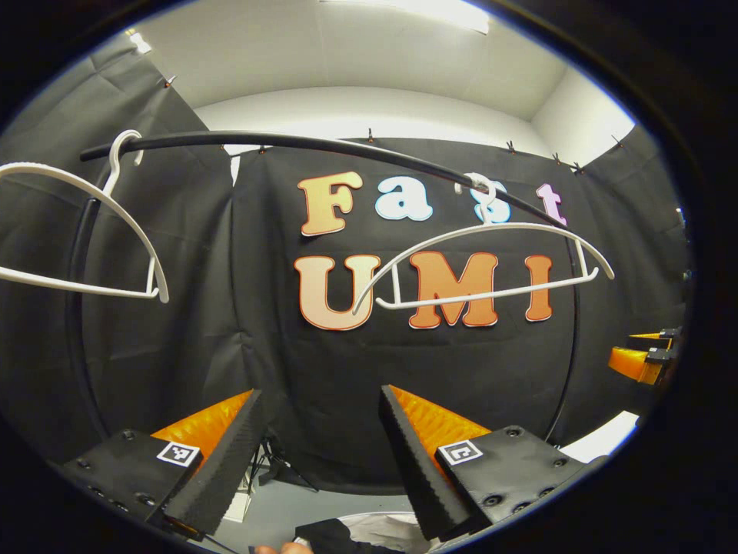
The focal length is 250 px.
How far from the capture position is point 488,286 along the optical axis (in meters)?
0.807

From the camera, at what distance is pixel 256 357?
87.4cm

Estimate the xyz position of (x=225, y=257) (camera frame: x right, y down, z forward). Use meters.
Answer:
(-0.582, -0.095, 0.881)

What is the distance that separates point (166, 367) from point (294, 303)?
0.540 metres

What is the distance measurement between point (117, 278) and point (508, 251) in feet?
4.050

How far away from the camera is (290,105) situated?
55.01 inches

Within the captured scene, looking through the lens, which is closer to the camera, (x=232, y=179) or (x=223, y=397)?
(x=223, y=397)

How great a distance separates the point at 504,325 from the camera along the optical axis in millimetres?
821

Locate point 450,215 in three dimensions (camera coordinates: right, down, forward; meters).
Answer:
(0.330, -0.268, 0.907)

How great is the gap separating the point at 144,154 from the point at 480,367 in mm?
1403

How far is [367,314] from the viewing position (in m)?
0.833

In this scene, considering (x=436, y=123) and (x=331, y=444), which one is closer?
(x=331, y=444)

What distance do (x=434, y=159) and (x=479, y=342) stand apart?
3.197 ft

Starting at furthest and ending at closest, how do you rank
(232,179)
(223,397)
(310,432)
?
(232,179)
(310,432)
(223,397)

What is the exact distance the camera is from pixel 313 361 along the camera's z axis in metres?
0.863

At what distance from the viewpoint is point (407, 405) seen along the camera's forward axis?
11.7 cm

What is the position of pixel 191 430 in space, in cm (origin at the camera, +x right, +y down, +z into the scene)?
(-7.5, 8.1, 6.8)

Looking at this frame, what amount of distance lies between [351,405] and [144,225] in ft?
3.210

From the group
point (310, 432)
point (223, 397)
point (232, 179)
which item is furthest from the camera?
point (232, 179)

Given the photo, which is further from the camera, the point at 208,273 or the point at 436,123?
the point at 436,123

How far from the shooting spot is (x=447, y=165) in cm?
107.3

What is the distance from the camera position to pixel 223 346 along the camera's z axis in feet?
2.497

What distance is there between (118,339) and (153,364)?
0.145m
